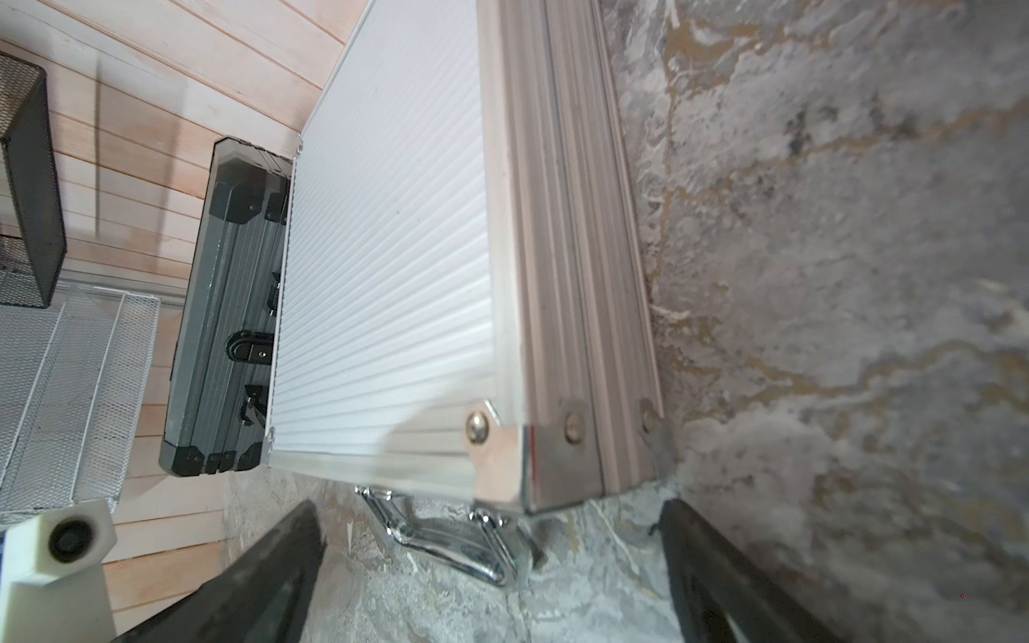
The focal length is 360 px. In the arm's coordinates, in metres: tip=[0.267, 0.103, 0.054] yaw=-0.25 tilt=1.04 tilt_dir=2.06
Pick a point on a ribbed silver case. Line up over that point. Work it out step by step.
Ribbed silver case: at (462, 304)
Where the gripper would land: (593, 497)
Offset right in the picture ≈ 0.007 m (as if seen from straight overhead; perspective puts the point's pixel left of the landing spot)
Offset up in the picture ≈ 0.051 m
Picture right, in the arm's axes = (cos(yaw), sin(yaw)) = (cos(-0.25), sin(-0.25)) = (0.969, -0.247)
Picture up, in the arm's axes = (-sin(yaw), cos(yaw)) = (0.247, 0.969)
Move = offset right × picture right + offset up × picture up = 0.007 × (0.969, -0.247) + 0.051 × (0.247, 0.969) = (0.019, 0.048) m
Goal = tip + move = (0.267, 0.103) + (0.019, 0.048) = (0.286, 0.151) m
Length of the move = √(0.019² + 0.048²) = 0.052 m
Lined up before the move (within 0.02 m)? 0.052 ≥ 0.02, so no
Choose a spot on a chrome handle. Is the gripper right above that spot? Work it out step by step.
Chrome handle: at (494, 561)
Where the gripper would land: (593, 497)
Offset right in the picture ≈ -0.050 m
Offset up in the picture ≈ -0.031 m
Picture right, in the arm's axes = (cos(yaw), sin(yaw)) = (cos(-0.25), sin(-0.25)) = (0.969, -0.247)
Picture up, in the arm's axes = (-sin(yaw), cos(yaw)) = (0.247, 0.969)
Move = offset right × picture right + offset up × picture up = -0.050 × (0.969, -0.247) + (-0.031) × (0.247, 0.969) = (-0.056, -0.018) m
Goal = tip + move = (0.267, 0.103) + (-0.056, -0.018) = (0.211, 0.085) m
Length of the move = √((-0.056)² + (-0.018)²) = 0.059 m
Lined up (within 0.02 m)? 0.059 ≥ 0.02, so no
